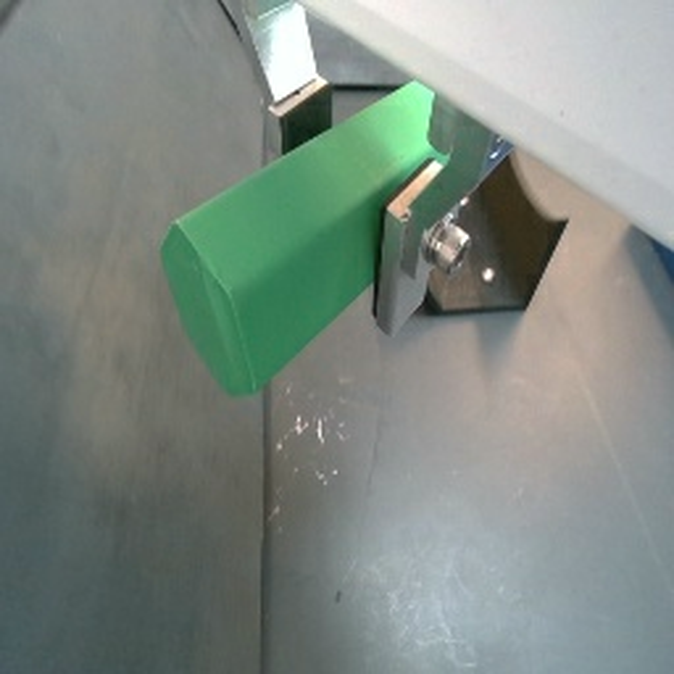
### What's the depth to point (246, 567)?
roughly 9.1 inches

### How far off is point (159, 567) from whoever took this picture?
roughly 7.7 inches

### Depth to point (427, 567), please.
roughly 9.9 inches

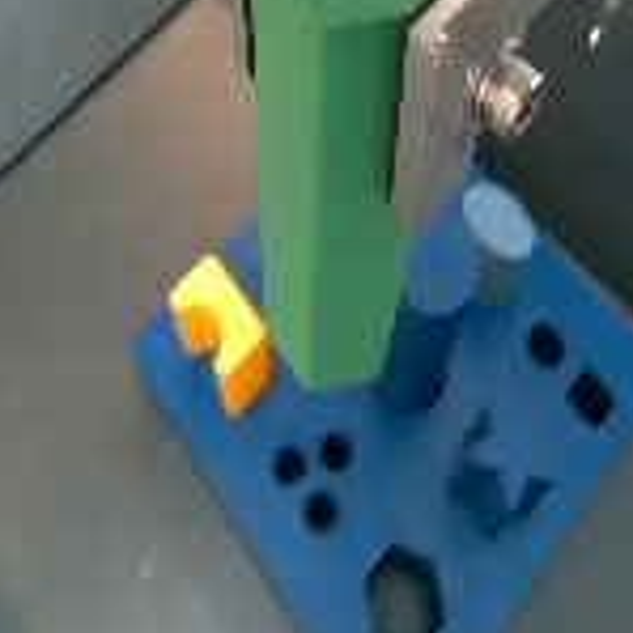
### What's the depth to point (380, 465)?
roughly 14.9 inches

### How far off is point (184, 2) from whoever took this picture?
roughly 21.7 inches

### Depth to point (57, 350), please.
roughly 17.8 inches

